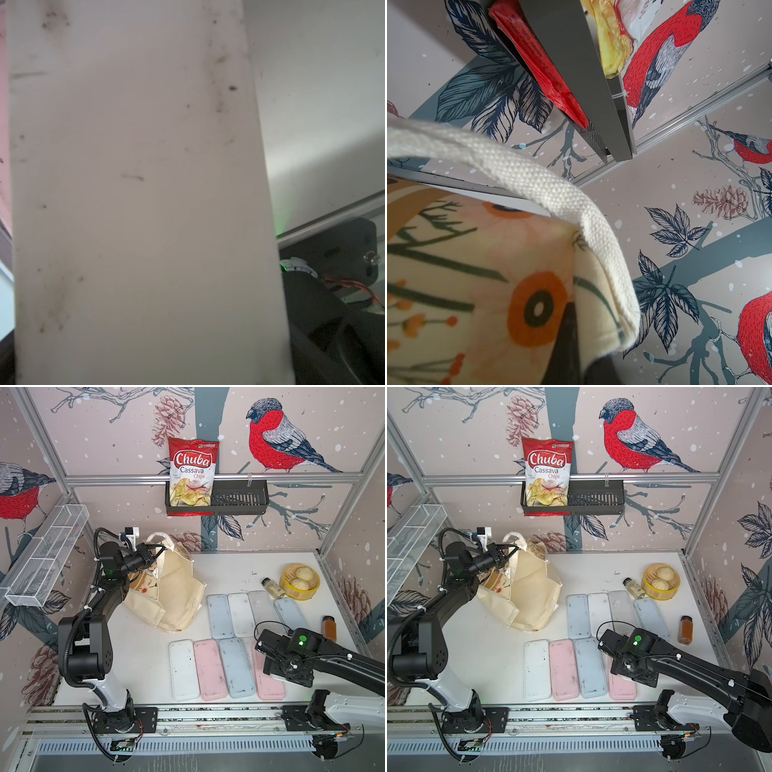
<question>Could you figure out which of the surface at (290, 73) and the surface at (195, 108) is farther away? Reply in plain English.</question>
<answer>The surface at (290, 73) is farther.</answer>
<question>Where along the depth axis is the surface at (374, 362), counting from the camera? Reply in plain English.</question>
<answer>It's roughly 0.123 m from the lens.</answer>
<question>Distance of the surface at (310, 368) relative to the surface at (374, 362)? Reply in plain English.</question>
<answer>About 0.077 m, straight-line.</answer>
